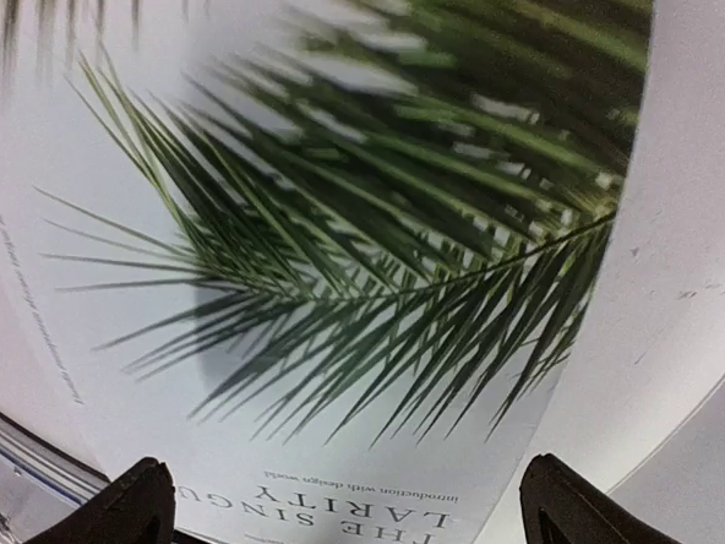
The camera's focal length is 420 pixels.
Along the viewing direction, how far away is the point at (628, 321)? Answer in a sentence.
The distance from the camera to the point at (628, 321) comes out to 0.129m.

Estimate how far from the lens the point at (332, 534) is. Answer in a sentence.
The distance from the camera to the point at (332, 534) comes out to 0.163m.

Could you check which is nearer to the camera, the point at (214, 99) or the point at (718, 259)? Answer in a sentence.
Between the point at (214, 99) and the point at (718, 259), the lens is nearest to the point at (214, 99).

I want to know how far the point at (489, 292) is from the camera. Answer in a sentence.
The range from the camera to the point at (489, 292) is 0.093m.

As seen in the photo, which lies farther from the camera: the point at (176, 15) or the point at (91, 202)? Answer in a sentence.
When the point at (176, 15) and the point at (91, 202) are compared by camera distance, the farther is the point at (91, 202).

So how far is the point at (91, 202) from the point at (332, 534)? Answer in a sentence.
The distance separating the point at (91, 202) and the point at (332, 534) is roughly 0.163m.

